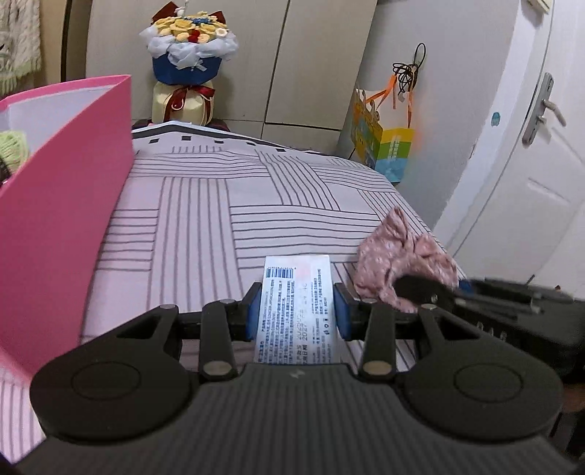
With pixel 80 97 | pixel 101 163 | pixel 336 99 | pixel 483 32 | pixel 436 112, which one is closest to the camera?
pixel 101 163

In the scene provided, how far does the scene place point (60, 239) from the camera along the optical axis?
4.52 inches

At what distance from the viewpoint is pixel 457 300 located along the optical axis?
14.3 centimetres

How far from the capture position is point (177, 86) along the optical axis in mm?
642

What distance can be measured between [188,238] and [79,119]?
0.463 feet

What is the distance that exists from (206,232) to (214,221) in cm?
1.7

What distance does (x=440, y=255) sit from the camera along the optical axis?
0.19 m

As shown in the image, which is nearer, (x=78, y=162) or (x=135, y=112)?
(x=78, y=162)

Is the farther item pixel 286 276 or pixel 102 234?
pixel 102 234

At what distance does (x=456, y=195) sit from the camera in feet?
1.97

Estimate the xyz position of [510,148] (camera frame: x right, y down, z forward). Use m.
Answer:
(0.563, -0.200, 0.525)

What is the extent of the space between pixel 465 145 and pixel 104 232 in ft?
2.32

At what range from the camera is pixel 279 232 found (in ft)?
0.86

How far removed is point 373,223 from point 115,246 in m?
0.28

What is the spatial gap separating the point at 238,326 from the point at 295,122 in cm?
106.2

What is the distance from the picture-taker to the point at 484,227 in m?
0.69

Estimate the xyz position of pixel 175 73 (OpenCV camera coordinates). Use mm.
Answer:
(-314, -397, 587)

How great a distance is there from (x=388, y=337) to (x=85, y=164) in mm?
206

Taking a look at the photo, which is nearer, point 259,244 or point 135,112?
point 259,244

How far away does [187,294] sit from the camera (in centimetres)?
18.6

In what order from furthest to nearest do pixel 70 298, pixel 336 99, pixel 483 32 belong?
pixel 336 99
pixel 483 32
pixel 70 298

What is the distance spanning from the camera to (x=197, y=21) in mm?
540

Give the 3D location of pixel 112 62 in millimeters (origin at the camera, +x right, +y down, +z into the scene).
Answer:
(-629, -560, 656)
